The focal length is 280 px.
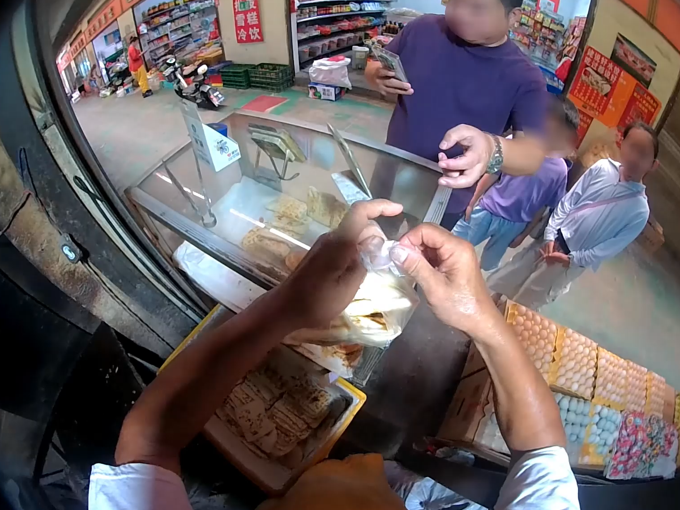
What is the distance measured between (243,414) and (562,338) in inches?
52.31

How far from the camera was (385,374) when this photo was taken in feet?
4.80

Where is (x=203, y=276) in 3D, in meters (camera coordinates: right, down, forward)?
(-0.455, 0.069, 0.834)

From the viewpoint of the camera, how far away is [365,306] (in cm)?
33.6

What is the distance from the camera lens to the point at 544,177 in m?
0.85

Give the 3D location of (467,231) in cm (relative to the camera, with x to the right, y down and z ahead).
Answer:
(64.6, -12.3, 128.6)

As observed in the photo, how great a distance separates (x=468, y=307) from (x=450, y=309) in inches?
0.70

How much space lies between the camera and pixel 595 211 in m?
0.70

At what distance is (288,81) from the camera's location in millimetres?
3235

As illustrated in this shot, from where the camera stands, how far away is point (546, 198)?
91.5 centimetres

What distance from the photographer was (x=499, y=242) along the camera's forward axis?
1208mm

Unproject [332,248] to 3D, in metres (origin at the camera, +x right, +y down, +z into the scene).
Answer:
(-0.006, -0.006, 0.247)

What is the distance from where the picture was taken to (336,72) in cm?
261.7

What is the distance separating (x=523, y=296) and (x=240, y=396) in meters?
1.38

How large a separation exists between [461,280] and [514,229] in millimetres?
1109

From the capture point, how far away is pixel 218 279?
2.805 feet
